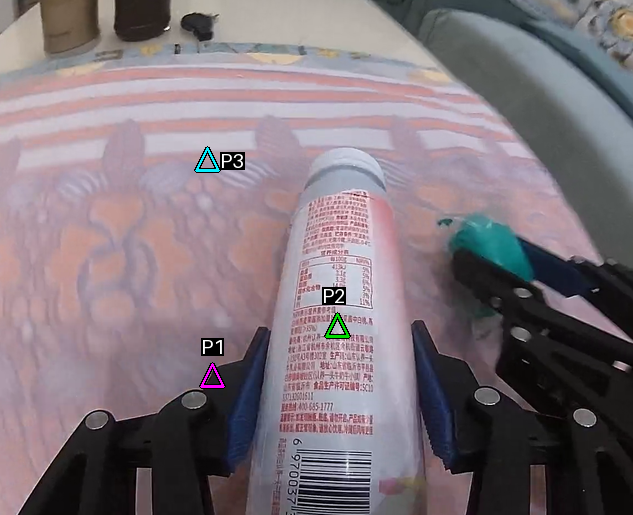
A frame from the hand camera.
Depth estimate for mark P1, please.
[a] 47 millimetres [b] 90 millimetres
[b]
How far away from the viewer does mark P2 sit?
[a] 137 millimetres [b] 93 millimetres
[b]
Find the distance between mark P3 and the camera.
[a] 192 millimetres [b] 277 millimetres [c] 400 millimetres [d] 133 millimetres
[a]
